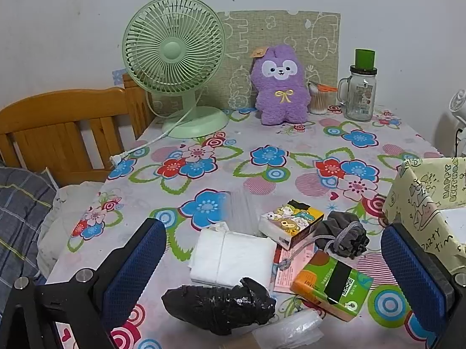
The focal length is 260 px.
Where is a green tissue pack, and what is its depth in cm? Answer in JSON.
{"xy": [333, 284], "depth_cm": 22.5}
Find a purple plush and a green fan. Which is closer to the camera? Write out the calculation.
Purple plush: at (280, 86), depth ~ 63.2 cm
Green fan: at (174, 62), depth ~ 47.1 cm
Depths: 47.1 < 63.2
Answer: green fan
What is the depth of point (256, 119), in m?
0.683
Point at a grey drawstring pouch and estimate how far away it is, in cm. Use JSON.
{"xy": [343, 234], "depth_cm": 28.2}
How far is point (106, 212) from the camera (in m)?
0.347
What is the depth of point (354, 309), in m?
0.202
